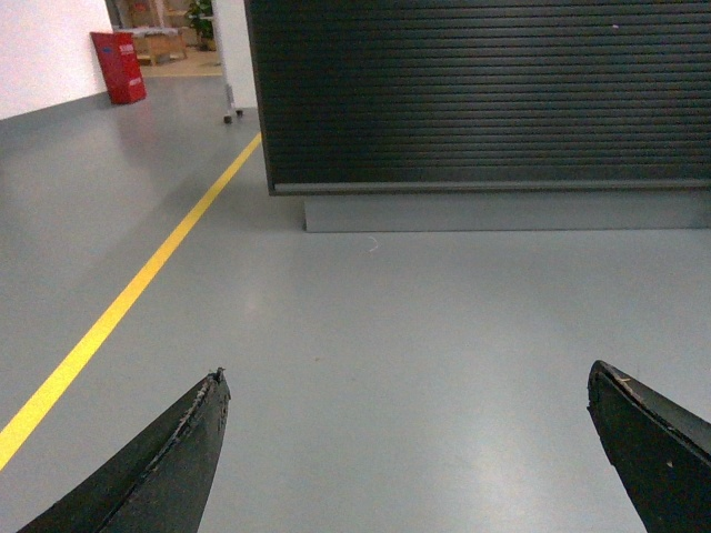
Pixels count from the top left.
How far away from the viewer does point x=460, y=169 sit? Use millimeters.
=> Roughly 1278 mm.
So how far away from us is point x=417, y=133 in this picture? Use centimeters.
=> Looks like 123.2 cm.
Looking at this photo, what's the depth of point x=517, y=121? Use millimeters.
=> Roughly 1214 mm from the viewpoint.
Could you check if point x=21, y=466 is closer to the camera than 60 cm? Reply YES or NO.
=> NO
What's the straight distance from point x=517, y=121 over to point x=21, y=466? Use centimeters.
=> roughly 132.0 cm
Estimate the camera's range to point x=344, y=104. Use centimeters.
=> Depth: 120.0 cm.
